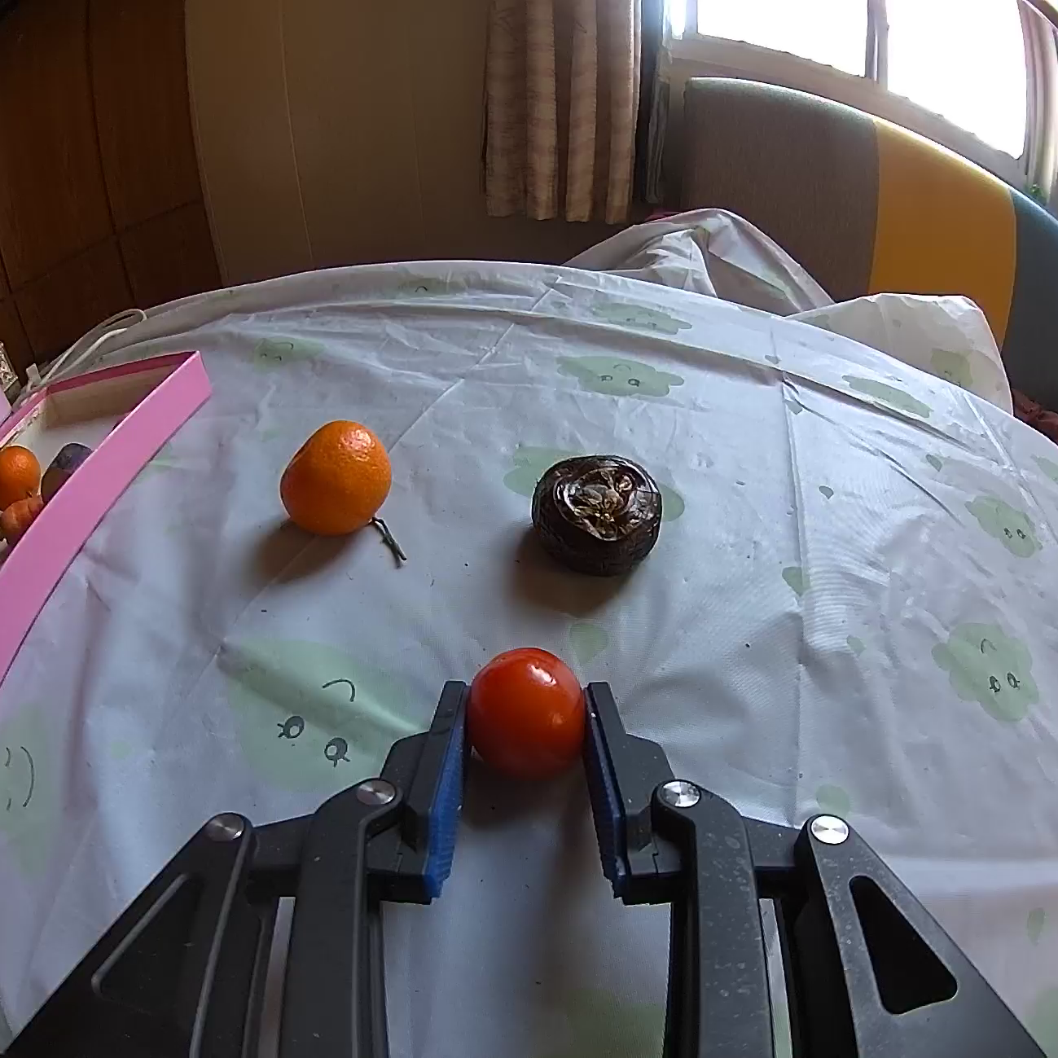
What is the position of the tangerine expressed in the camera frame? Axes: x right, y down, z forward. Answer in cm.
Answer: -6.0, -2.8, 15.1
